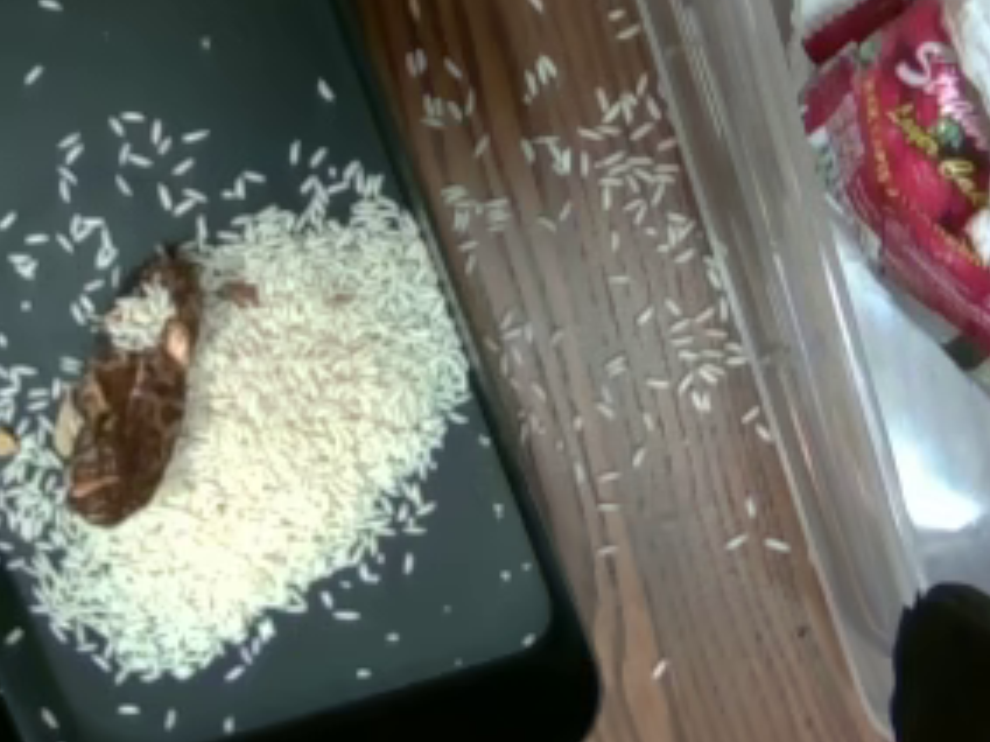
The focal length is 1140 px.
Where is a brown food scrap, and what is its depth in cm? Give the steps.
Position in the image: (127, 400)
Endpoints: (88, 516), (184, 260)
Span in pixels = √((184 - 88)² + (516 - 260)²) = 273 px
Real span ≈ 7.1 cm
Distance = focal length × real span / span in pixels = 1140 × 7.1 / 273 = 29.6 cm
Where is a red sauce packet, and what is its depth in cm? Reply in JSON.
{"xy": [897, 124], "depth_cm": 26.3}
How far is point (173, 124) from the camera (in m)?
0.305
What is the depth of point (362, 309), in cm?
30.6
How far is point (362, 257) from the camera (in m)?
0.304
